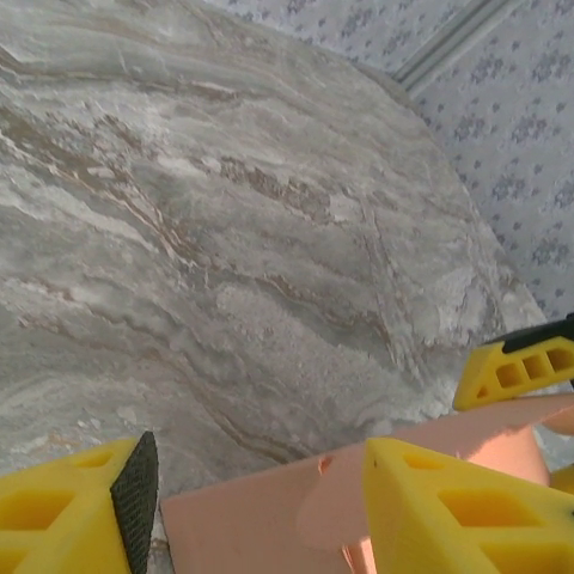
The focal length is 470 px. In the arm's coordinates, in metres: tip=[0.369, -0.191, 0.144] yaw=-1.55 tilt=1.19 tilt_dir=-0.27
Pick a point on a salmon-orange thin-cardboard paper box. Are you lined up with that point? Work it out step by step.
Salmon-orange thin-cardboard paper box: pixel (237, 532)
Where the gripper would land if lowered straight down: (57, 545)
Offset right in the image ~ 0.054 m
Offset up in the image ~ 0.005 m
Image right, in the arm's axes = (cos(yaw), sin(yaw)) = (cos(-1.55), sin(-1.55)) = (0.021, -1.000)
Image up, in the arm's axes = (-sin(yaw), cos(yaw)) = (1.000, 0.021)
Move = offset right * image right + offset up * image up = 0.054 * (0.021, -1.000) + 0.005 * (1.000, 0.021) = (0.006, -0.054) m
Target = tip + move = (0.369, -0.191) + (0.006, -0.054) = (0.375, -0.245) m
Distance to move = sqrt(0.006**2 + (-0.054)**2) = 0.054 m
Lined up (within 0.02 m)? 0.054 >= 0.02, so no
